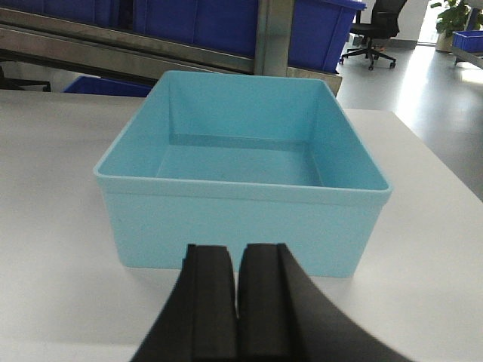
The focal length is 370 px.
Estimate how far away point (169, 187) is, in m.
0.302
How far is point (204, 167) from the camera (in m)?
0.522
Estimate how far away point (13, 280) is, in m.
0.332
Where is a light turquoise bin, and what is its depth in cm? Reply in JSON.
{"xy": [235, 161], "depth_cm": 53.8}
